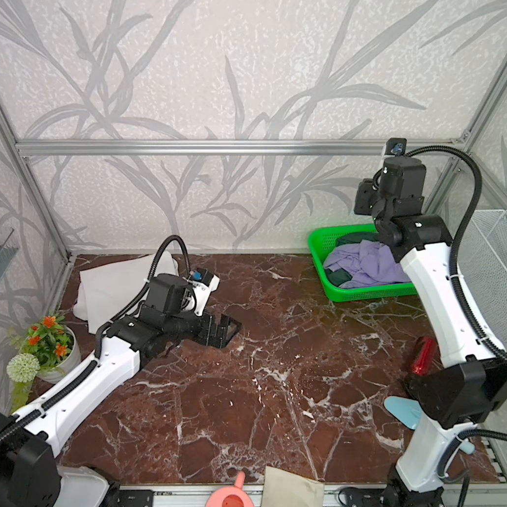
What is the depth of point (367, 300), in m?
1.107
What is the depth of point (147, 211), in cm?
116.2
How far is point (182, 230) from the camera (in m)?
1.223
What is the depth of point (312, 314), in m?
1.082
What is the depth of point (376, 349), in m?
1.008
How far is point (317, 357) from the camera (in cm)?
98.8
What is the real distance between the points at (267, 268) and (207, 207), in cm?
28.0
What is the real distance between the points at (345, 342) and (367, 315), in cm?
12.9
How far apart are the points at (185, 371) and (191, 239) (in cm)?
48.4
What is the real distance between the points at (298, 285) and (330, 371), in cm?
30.3
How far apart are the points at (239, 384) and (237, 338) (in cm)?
13.7
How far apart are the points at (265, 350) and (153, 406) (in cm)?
33.1
